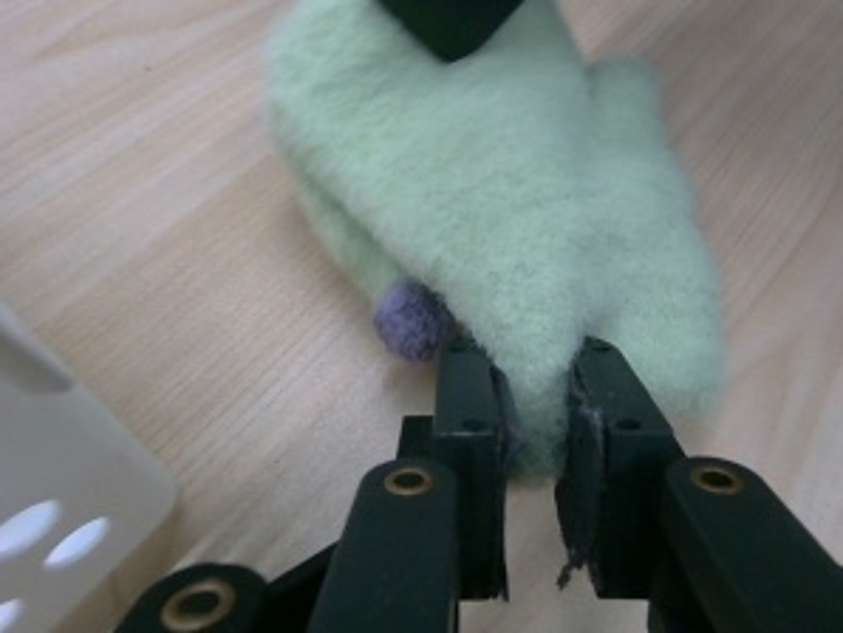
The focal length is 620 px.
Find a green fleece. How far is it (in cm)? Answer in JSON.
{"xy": [513, 213], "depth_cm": 9.7}
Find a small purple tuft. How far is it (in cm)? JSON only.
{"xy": [408, 320], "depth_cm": 10.4}
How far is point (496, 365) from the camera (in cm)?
9.2
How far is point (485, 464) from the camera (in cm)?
7.4
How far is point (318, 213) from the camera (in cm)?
12.1
